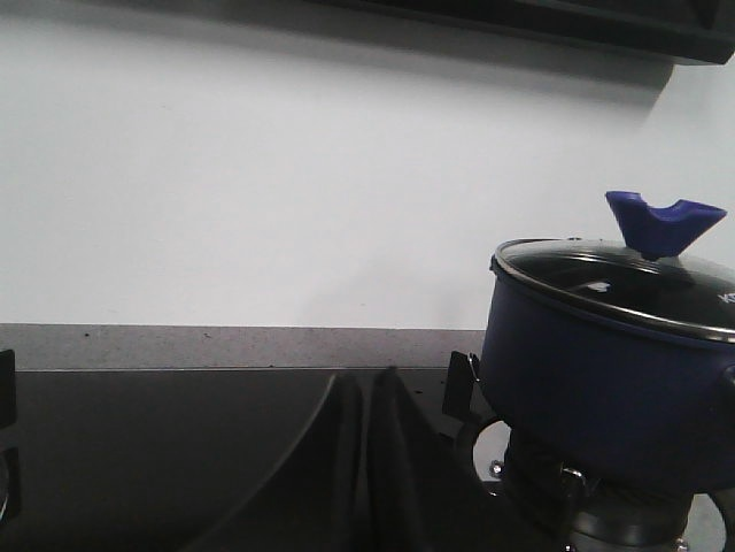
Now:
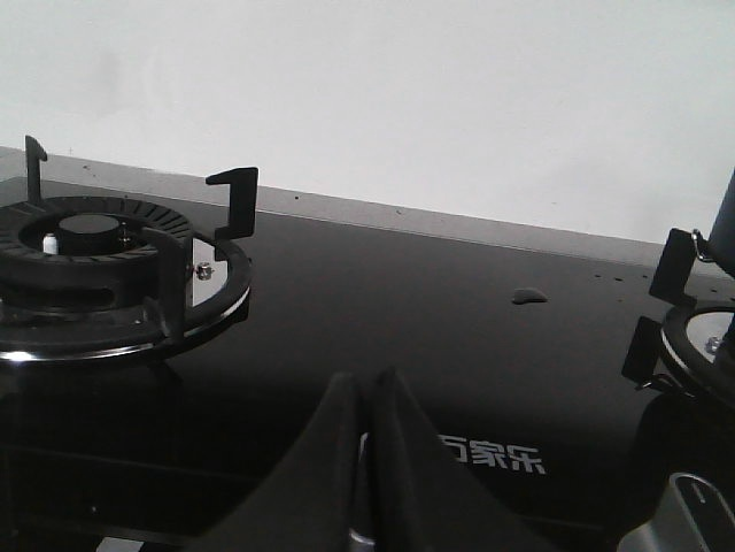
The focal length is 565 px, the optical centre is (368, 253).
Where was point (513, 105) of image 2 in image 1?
[311, 219]
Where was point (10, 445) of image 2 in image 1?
out of view
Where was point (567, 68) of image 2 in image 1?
[356, 183]
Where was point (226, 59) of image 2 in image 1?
out of view
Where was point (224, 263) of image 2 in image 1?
out of view
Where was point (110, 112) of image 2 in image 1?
out of view
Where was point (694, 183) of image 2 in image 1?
[480, 274]
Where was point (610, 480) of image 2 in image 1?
out of view
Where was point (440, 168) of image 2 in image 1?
[246, 284]
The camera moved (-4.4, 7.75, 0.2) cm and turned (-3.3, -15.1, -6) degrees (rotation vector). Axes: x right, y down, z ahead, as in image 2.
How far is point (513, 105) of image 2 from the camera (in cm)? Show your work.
Same point in image 1: (311, 219)
Lens distortion: small
Without the rotation = (311, 219) rotated by (3.3, 15.1, 6) degrees = (466, 188)
Disparity in y = 188 - 105 = 83 px
Pixels from centre = 188 - 253 = -65 px
Depth = (focal length * move down - pixels from centre * move ahead) / disparity = (565 * 7.75 - (-65) * 0.2) / 83 = (4378.75 - (-13)) / 83 = 4391.75 / 83 = 52.9 cm
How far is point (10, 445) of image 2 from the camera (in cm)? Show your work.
Same point in image 1: out of view, so can't triangulate
Estimated depth ≈ 21.6 cm
